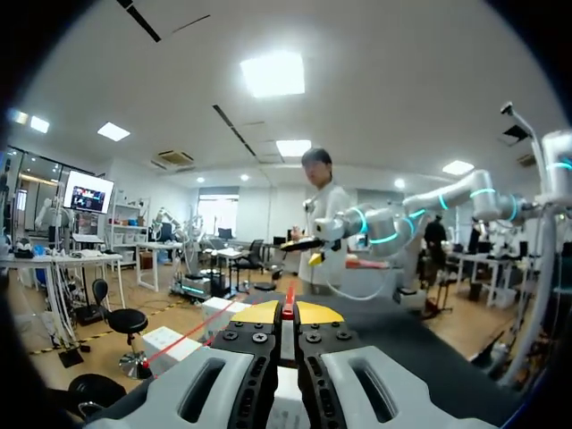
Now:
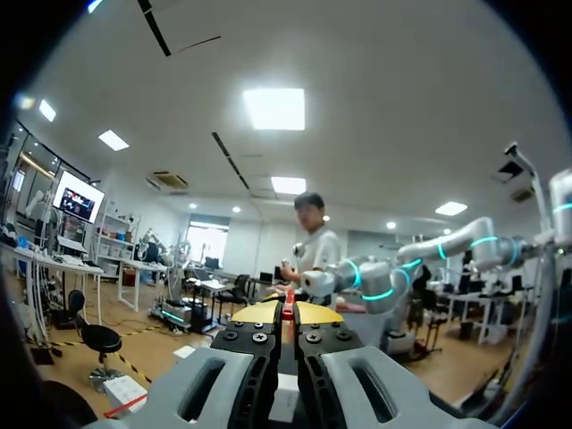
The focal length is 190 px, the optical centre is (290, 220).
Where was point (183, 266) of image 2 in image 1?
[198, 239]
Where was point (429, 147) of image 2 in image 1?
[431, 106]
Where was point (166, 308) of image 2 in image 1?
[186, 283]
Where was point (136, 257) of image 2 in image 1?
[150, 239]
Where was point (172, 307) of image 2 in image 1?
[191, 280]
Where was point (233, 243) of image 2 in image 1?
[244, 211]
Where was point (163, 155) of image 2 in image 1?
[165, 136]
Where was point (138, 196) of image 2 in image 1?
[144, 179]
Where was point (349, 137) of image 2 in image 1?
[350, 97]
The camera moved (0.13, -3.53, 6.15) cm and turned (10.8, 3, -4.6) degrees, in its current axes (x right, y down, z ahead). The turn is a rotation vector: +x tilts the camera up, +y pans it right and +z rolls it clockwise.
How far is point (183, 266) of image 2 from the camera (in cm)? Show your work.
Match in image 1: (198, 239)
Lens distortion: too large to triangulate
Depth by eye: about 271.5 cm
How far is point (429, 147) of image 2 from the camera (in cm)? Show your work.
Match in image 1: (431, 106)
Lens distortion: too large to triangulate
Depth by eye: about 181.1 cm
